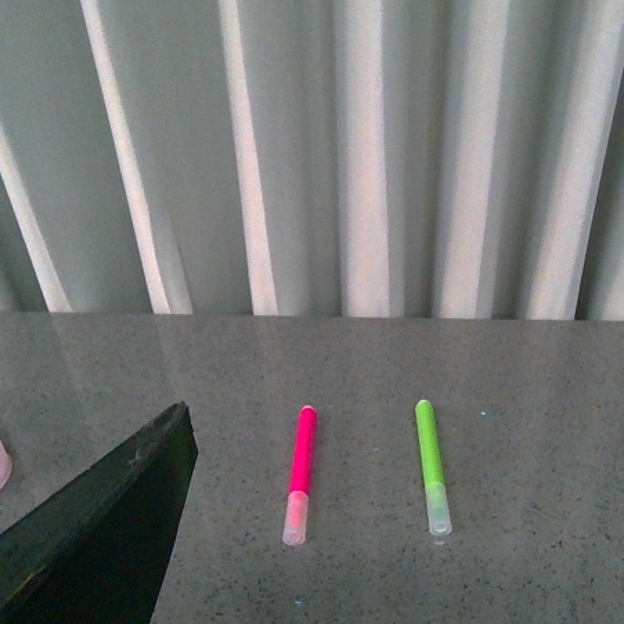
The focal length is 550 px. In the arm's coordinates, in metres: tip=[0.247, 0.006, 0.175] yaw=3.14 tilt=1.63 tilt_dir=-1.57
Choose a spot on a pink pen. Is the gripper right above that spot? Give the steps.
Pink pen: pixel (298, 473)
Going straight down, the gripper lands: below the image
Gap right in the image ≈ -0.068 m
Gap up in the image ≈ 0.246 m
Image right, in the arm's axes = (cos(yaw), sin(yaw)) = (cos(3.14), sin(3.14)) = (-1.000, 0.002)
Image up, in the arm's axes = (-sin(yaw), cos(yaw)) = (-0.002, -1.000)
Move = gap right × image right + gap up × image up = -0.068 × (-1.000, 0.002) + 0.246 × (-0.002, -1.000) = (0.068, -0.246) m
Target = tip + move = (0.247, 0.006) + (0.068, -0.246) = (0.315, -0.240) m
Length of the move = √(0.068² + (-0.246)²) = 0.255 m
Lined up (within 0.02 m)? 0.255 ≥ 0.02, so no
